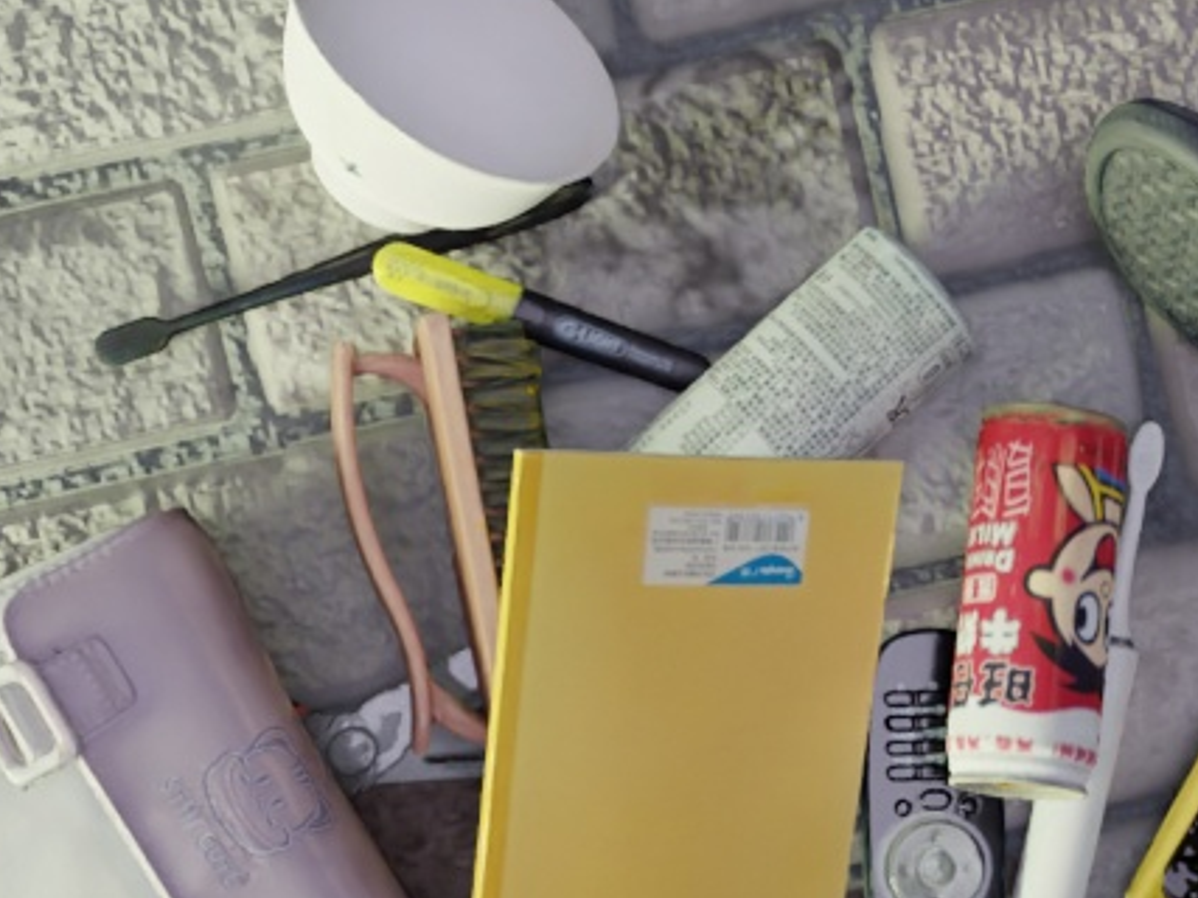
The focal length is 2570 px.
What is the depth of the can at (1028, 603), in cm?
90.2
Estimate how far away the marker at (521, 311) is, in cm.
89.9
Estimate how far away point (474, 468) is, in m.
0.849
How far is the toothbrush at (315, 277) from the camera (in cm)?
89.6
